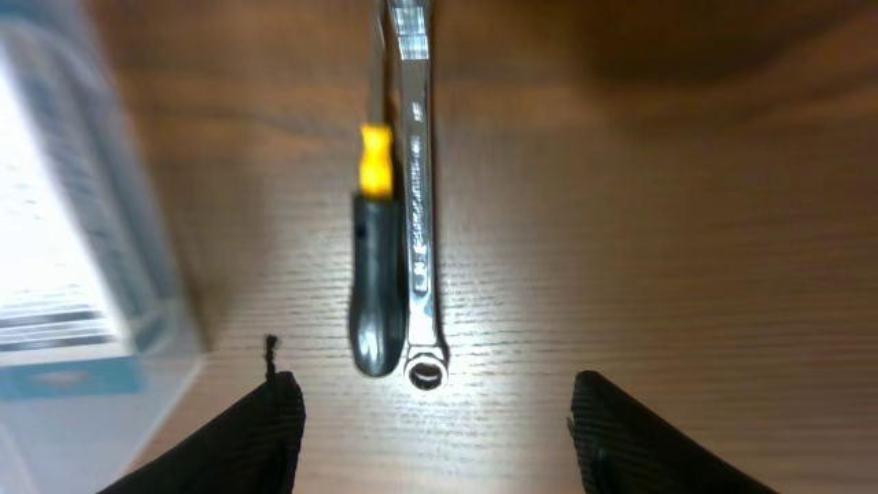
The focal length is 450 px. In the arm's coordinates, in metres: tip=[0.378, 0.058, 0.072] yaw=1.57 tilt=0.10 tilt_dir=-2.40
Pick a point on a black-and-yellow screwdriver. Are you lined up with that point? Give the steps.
Black-and-yellow screwdriver: at (371, 261)
Going straight down, the gripper lands at: (450, 260)
Error right in the image: about -0.028 m
Error up in the image: about 0.004 m
Image right, in the arm's axes = (cos(yaw), sin(yaw)) = (cos(1.57), sin(1.57)) = (0.001, 1.000)
Image up, in the arm's axes = (-sin(yaw), cos(yaw)) = (-1.000, 0.001)
Move = error right * image right + error up * image up = -0.028 * (0.001, 1.000) + 0.004 * (-1.000, 0.001) = (-0.004, -0.028) m
Target = tip + move = (0.378, 0.058) + (-0.004, -0.028) = (0.374, 0.030) m
Length of the move = sqrt((-0.004)^2 + (-0.028)^2) = 0.028 m
Lined up (within 0.02 m)? 0.028 >= 0.02, so no
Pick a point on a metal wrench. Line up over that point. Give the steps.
Metal wrench: at (416, 206)
Going straight down, the gripper lands at: (450, 260)
Error right in the image: about -0.012 m
Error up in the image: about 0.023 m
Image right, in the arm's axes = (cos(yaw), sin(yaw)) = (cos(1.57), sin(1.57)) = (0.001, 1.000)
Image up, in the arm's axes = (-sin(yaw), cos(yaw)) = (-1.000, 0.001)
Move = error right * image right + error up * image up = -0.012 * (0.001, 1.000) + 0.023 * (-1.000, 0.001) = (-0.023, -0.012) m
Target = tip + move = (0.378, 0.058) + (-0.023, -0.012) = (0.355, 0.046) m
Length of the move = sqrt((-0.023)^2 + (-0.012)^2) = 0.026 m
Lined up already (within 0.02 m)? 0.026 >= 0.02, so no
